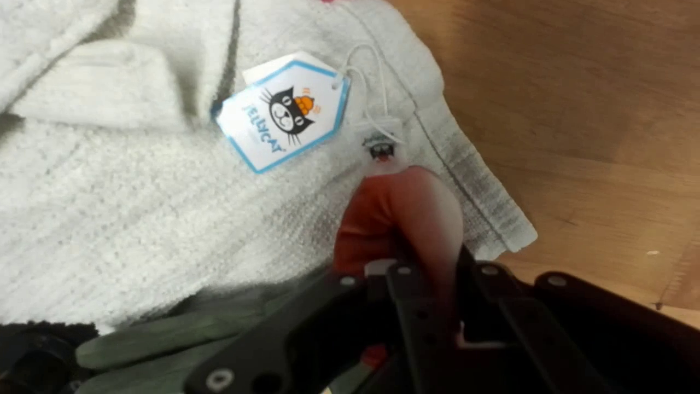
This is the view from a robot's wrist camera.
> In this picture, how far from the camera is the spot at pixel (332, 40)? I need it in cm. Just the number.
15.9
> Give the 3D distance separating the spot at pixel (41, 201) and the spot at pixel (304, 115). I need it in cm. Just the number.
10.6
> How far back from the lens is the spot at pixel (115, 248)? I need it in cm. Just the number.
16.3
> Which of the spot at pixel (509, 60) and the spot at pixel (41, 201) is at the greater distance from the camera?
spot at pixel (509, 60)
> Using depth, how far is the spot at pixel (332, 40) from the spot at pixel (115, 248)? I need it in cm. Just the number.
12.1
